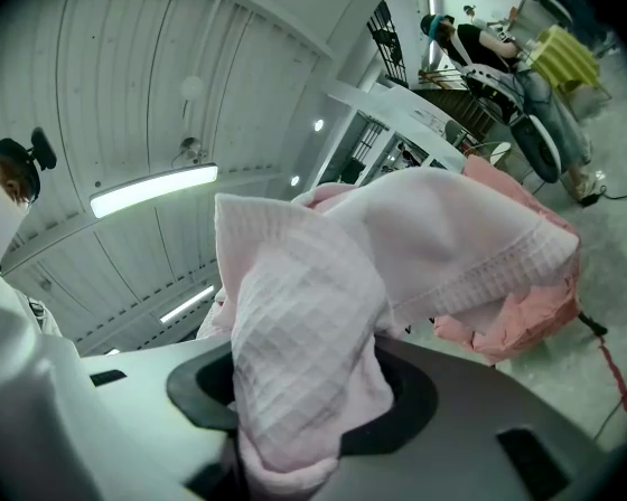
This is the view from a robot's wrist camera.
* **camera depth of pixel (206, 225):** 7 ft
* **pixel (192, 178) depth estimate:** 4 ft
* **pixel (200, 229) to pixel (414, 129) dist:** 10 ft
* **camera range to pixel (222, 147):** 5 ft
